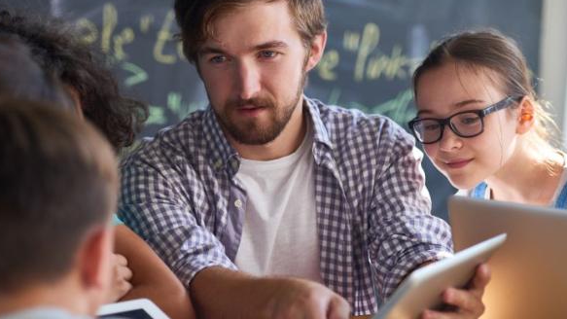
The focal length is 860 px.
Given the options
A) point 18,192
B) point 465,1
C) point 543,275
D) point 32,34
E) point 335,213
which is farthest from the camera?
point 465,1

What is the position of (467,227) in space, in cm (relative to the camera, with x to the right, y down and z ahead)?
(27, 10, 128)

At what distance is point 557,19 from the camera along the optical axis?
3.18 meters

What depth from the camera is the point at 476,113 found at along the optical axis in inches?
75.3

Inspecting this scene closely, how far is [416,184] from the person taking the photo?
1.79 metres

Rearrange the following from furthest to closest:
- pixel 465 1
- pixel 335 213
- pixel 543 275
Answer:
pixel 465 1, pixel 335 213, pixel 543 275

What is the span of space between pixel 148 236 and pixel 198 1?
517 mm

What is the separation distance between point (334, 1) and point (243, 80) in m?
1.24

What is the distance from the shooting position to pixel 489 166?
1959 mm

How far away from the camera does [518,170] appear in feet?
6.64

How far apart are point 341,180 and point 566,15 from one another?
5.58 feet

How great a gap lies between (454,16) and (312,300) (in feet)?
6.85

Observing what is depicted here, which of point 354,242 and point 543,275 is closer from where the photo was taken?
point 543,275

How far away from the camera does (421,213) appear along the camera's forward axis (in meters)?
1.73

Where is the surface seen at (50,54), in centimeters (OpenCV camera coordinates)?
(-42, -19, 154)

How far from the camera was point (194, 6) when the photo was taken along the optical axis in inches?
72.0

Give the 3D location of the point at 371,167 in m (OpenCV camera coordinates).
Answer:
(0.19, 0.02, 1.83)

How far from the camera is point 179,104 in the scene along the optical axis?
277cm

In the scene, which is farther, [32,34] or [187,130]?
[187,130]

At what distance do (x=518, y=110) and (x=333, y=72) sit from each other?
1.07m

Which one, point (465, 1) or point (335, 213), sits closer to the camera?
point (335, 213)

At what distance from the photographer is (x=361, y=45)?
3.00m

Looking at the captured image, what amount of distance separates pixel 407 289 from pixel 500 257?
0.88 ft
